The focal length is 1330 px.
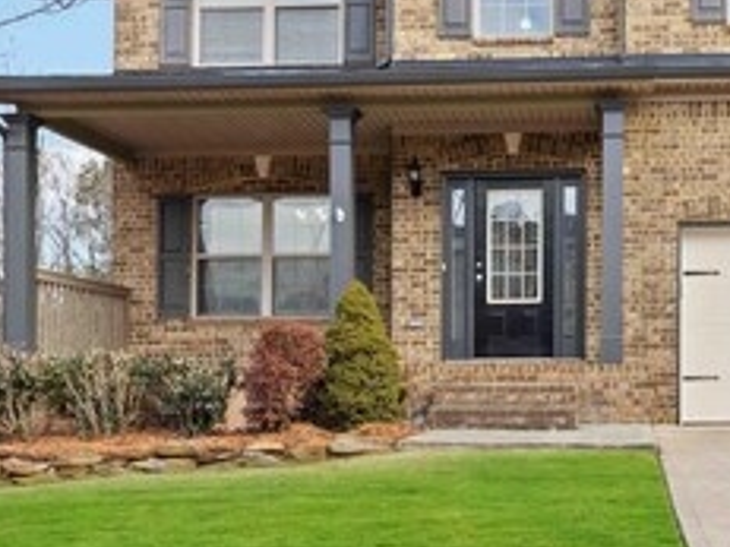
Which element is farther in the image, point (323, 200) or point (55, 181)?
point (55, 181)

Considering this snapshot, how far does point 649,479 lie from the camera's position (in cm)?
952

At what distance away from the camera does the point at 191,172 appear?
16428 mm

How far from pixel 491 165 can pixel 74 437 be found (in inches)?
202

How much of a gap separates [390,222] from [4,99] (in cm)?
437

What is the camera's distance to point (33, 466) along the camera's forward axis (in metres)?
11.8

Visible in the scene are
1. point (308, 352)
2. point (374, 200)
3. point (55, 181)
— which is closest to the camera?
point (308, 352)

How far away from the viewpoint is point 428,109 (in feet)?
45.6

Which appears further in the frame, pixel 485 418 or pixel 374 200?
pixel 374 200

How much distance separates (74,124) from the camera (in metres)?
15.0

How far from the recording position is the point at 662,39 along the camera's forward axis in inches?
551

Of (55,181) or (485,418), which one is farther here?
(55,181)

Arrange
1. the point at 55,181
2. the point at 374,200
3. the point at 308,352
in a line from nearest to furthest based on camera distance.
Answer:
1. the point at 308,352
2. the point at 374,200
3. the point at 55,181

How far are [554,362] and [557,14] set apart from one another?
3.89 meters

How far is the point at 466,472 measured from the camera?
400 inches

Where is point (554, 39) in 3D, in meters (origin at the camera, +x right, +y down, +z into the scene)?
(2.12, -2.63, 14.76)

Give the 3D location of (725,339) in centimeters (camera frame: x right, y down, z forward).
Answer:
(376, 71, 1372)

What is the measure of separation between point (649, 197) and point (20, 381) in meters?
6.35

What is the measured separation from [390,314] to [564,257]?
6.76 feet

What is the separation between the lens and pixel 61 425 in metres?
13.3

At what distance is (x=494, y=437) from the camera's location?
12196 millimetres

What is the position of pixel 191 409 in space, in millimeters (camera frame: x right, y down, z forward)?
(-1561, 1225, 12953)

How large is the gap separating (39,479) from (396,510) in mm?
4327
